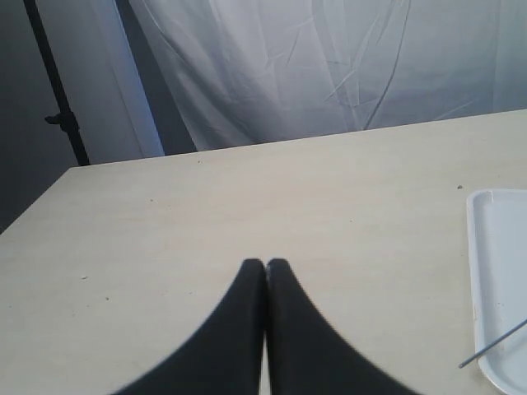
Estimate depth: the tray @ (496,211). approx. 0.433 m
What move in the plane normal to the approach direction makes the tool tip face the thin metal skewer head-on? right 0.178 m and down 0.144 m
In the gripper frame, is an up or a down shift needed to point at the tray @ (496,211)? down
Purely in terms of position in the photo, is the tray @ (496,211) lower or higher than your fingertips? higher
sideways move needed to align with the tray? right 0.247 m
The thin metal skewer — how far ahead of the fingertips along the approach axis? approx. 0.142 m
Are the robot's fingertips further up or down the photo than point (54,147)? down
